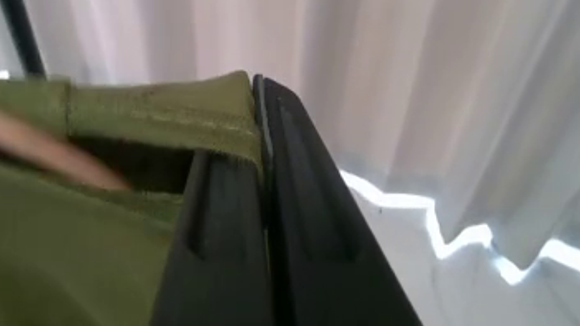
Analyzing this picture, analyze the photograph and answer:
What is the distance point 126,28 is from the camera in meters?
1.398

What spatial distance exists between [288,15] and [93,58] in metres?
0.709

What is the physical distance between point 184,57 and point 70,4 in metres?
0.384

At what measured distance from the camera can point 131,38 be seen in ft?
4.648

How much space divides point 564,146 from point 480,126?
0.162 metres

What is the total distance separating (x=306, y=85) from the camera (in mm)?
1252

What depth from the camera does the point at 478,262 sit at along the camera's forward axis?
1412 millimetres

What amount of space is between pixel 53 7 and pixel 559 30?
1.235 m

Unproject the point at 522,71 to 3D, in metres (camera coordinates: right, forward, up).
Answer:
(0.440, 1.092, 0.178)

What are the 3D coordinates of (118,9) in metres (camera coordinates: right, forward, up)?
(-0.462, 1.351, 0.410)

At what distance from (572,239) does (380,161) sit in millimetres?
478

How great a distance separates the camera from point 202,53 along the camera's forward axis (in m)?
1.408

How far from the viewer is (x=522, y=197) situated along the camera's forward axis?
1.286m

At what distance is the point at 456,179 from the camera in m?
1.351

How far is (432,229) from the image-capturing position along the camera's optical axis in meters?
1.456

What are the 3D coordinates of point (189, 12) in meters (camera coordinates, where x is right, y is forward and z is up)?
(-0.259, 1.312, 0.382)

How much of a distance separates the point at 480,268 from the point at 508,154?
323 millimetres

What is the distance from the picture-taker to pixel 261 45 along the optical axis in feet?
4.240
